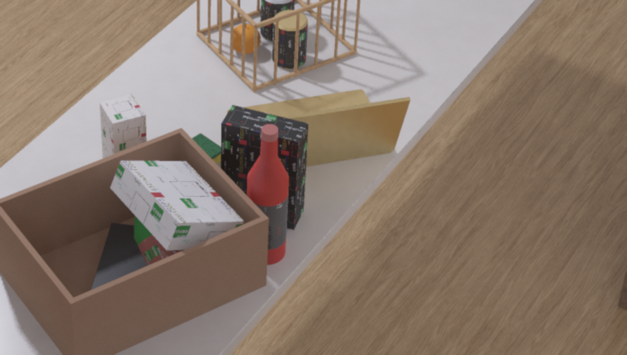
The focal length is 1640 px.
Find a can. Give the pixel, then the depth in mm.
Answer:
[289,41], 3504 mm

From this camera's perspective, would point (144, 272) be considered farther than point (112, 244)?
No

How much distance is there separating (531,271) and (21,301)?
1595 millimetres

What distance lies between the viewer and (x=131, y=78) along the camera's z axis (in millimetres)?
3513

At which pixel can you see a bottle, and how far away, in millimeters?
[270,192], 2982 millimeters

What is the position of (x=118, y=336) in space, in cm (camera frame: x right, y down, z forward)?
(-34.3, 28.0, 289.4)

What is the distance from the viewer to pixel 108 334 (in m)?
2.873

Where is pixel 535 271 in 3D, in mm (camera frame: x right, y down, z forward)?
(564, 237, 4172)

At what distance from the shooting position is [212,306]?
118.20 inches

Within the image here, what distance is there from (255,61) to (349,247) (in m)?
0.901

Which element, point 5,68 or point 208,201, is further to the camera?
point 5,68

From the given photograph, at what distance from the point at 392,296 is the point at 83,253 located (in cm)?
117.6

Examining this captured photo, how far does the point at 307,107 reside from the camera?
11.300 ft

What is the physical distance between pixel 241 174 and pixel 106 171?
0.258 meters

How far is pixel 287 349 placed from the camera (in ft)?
12.901

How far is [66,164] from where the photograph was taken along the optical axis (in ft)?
10.805

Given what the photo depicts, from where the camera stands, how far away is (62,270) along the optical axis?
10.052 ft

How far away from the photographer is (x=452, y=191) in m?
4.386

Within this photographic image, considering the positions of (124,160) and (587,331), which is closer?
(124,160)
